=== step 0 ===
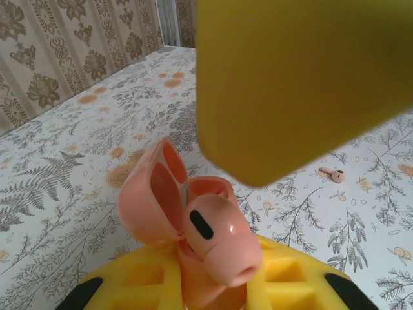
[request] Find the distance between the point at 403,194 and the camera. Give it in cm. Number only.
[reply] 29.2
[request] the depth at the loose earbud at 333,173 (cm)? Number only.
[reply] 31.3
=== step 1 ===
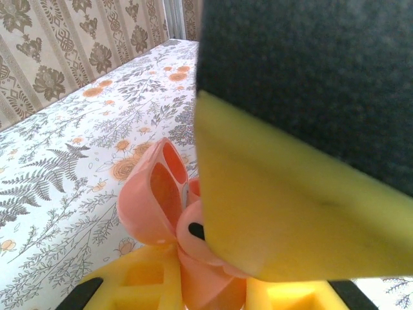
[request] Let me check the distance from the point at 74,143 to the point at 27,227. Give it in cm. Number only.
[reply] 15.0
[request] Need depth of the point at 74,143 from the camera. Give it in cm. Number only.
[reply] 39.7
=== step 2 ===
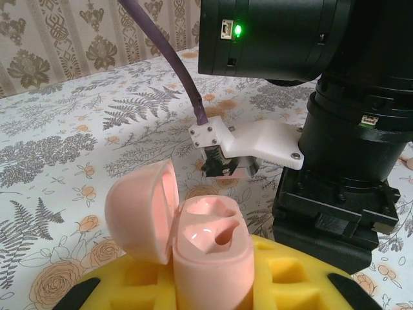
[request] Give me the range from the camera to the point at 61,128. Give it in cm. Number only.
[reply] 36.6
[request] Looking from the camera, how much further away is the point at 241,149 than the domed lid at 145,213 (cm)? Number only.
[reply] 11.5
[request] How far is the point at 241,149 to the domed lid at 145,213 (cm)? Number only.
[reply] 12.1
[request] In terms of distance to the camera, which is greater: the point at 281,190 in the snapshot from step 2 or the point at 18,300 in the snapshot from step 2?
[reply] point at 18,300 in the snapshot from step 2
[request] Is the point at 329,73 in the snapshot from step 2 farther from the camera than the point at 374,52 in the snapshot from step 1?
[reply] yes
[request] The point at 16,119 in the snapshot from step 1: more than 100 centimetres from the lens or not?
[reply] no
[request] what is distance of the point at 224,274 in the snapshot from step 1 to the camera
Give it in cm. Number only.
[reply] 6.3
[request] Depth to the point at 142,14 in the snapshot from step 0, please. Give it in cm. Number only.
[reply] 69.4
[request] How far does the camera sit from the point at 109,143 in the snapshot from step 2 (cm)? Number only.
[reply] 34.2
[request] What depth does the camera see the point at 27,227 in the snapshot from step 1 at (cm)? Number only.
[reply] 28.5
